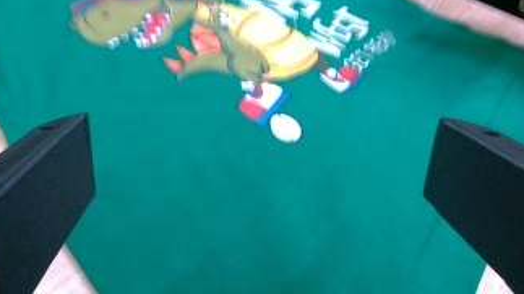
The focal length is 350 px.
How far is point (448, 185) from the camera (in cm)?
8.5
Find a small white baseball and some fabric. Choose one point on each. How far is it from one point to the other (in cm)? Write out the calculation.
Small white baseball: pixel (286, 127), depth ≈ 19.1 cm
Fabric: pixel (263, 78), depth ≈ 21.8 cm
Offset in the image plane ≈ 2.9 cm
Depth offset = 21.8 − 19.1 = 2.7 cm
Distance = √(offset in the image plane² + depth offset²) = √(2.9² + 2.7²) = 4.0 cm
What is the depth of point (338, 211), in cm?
15.7
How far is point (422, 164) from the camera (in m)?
0.186
